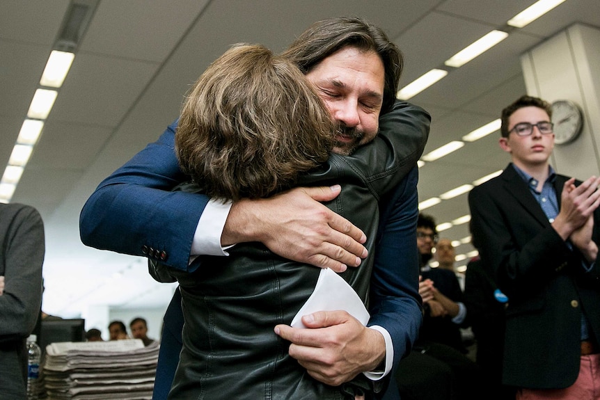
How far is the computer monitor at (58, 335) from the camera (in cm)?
250.4
